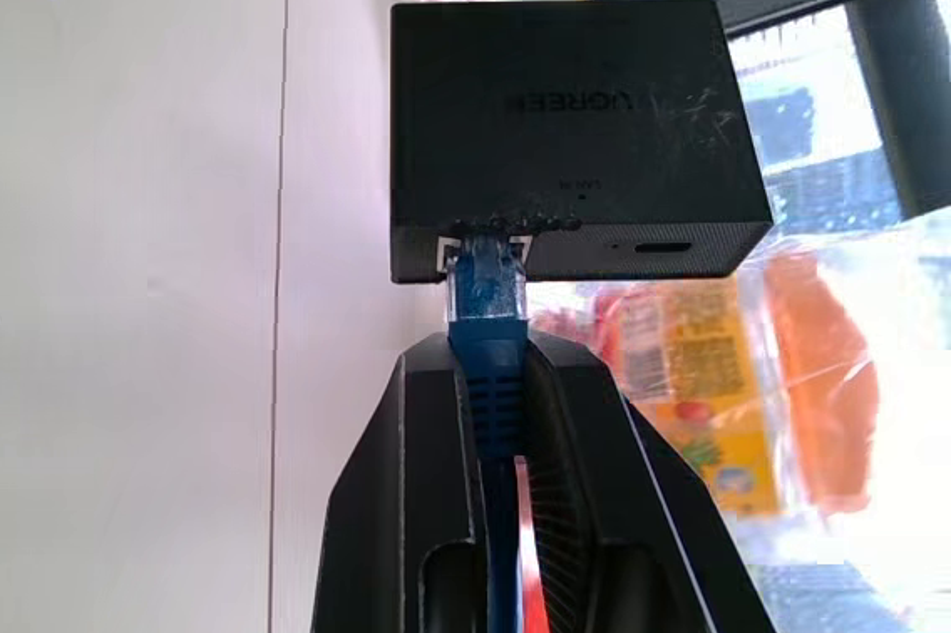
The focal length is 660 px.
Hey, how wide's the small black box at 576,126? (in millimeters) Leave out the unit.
52

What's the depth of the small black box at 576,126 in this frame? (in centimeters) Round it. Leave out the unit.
10

